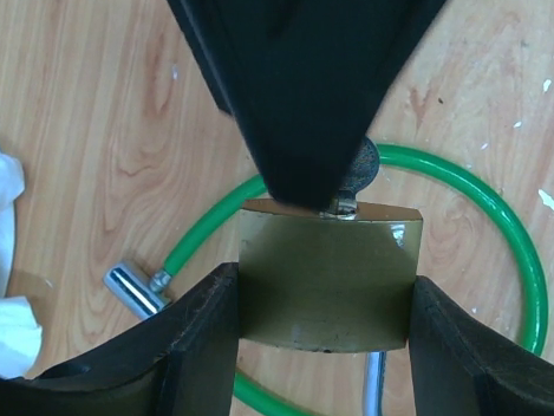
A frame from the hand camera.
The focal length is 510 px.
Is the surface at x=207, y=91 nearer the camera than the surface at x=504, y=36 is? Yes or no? no
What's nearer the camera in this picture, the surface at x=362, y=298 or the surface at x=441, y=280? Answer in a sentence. That's the surface at x=362, y=298.
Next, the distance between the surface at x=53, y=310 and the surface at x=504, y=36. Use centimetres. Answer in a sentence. The distance is about 33.2 cm.
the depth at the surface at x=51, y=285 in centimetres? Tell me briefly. Roughly 35.7 cm.
